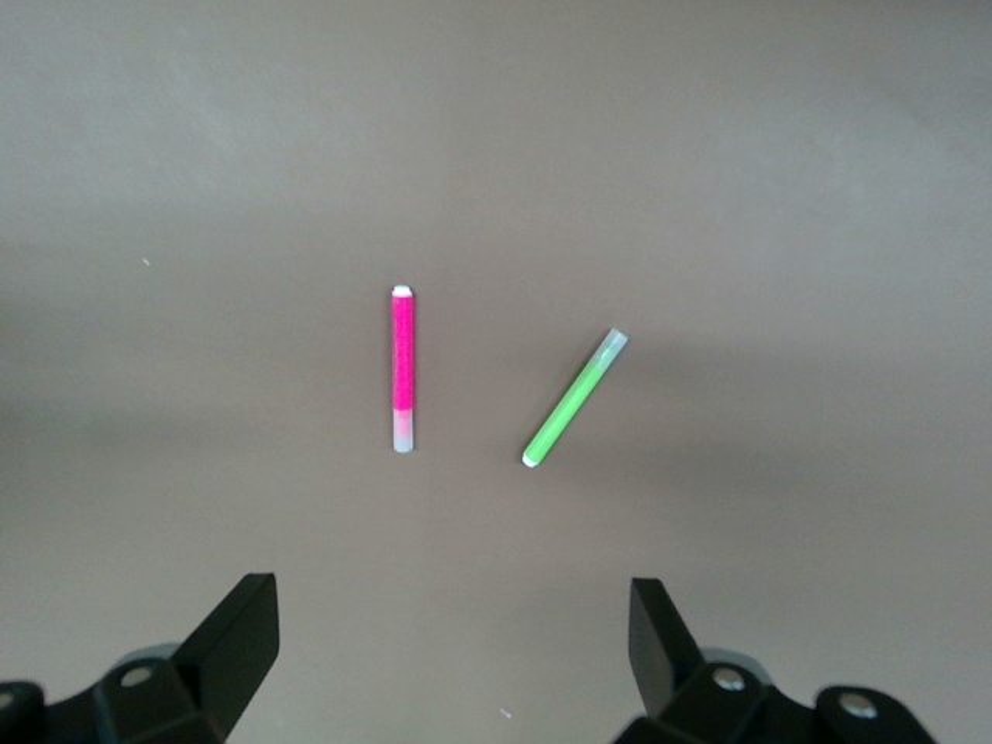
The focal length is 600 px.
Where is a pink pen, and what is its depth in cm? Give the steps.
Pixel: (400, 293)
Edge pixels: (403, 285), (403, 451)
Span in the image = 451 - 285 = 166 px
Real span ~ 13.3 cm
Depth = focal length * real span / span in the image = 600 * 13.3 / 166 = 48.1 cm
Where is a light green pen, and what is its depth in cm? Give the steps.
Pixel: (614, 341)
Edge pixels: (527, 464), (621, 333)
Span in the image = sqrt((621 - 527)**2 + (464 - 333)**2) = 161 px
Real span ~ 13.1 cm
Depth = focal length * real span / span in the image = 600 * 13.1 / 161 = 48.8 cm
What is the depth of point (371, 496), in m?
0.506
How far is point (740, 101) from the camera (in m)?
0.443
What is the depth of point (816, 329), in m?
0.492
